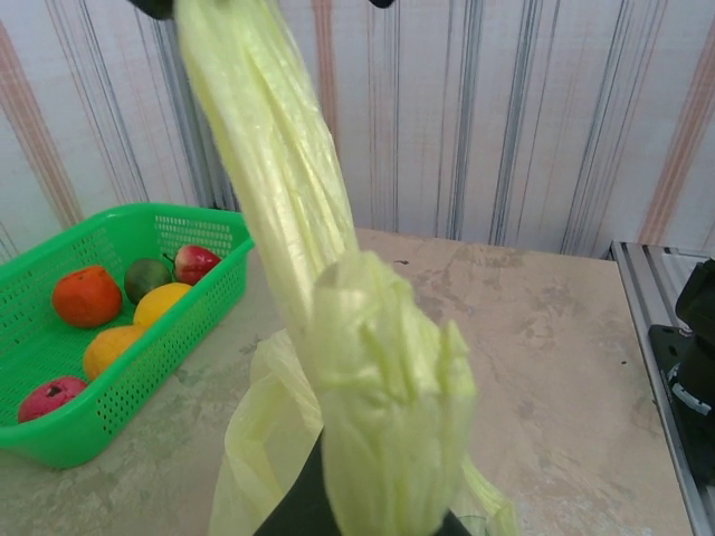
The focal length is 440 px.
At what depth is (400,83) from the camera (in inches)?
26.52

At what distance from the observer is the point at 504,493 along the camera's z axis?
361 millimetres

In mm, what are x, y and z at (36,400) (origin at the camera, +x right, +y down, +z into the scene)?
(-281, 120, 382)

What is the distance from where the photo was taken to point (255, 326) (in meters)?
0.552

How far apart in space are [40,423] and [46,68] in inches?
18.30

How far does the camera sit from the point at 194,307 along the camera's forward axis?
480 millimetres

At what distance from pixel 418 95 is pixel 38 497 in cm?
66.8

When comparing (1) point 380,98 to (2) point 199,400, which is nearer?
(2) point 199,400

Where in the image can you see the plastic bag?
(385, 402)

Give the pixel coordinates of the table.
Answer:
[536, 335]

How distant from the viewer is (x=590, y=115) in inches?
24.07

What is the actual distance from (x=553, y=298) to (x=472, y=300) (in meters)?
0.108

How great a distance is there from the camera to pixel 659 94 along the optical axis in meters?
0.571

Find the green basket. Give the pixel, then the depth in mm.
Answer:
(190, 318), 481 mm

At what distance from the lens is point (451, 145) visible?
0.697 metres

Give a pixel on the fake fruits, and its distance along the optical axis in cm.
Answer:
(87,296), 52.5 cm

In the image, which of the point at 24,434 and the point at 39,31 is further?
the point at 39,31

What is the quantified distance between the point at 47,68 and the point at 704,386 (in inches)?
32.31

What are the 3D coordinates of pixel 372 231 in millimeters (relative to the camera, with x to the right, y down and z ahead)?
(33, -57, 748)

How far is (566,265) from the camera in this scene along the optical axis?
63.8cm

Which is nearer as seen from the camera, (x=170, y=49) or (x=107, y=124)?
(x=107, y=124)
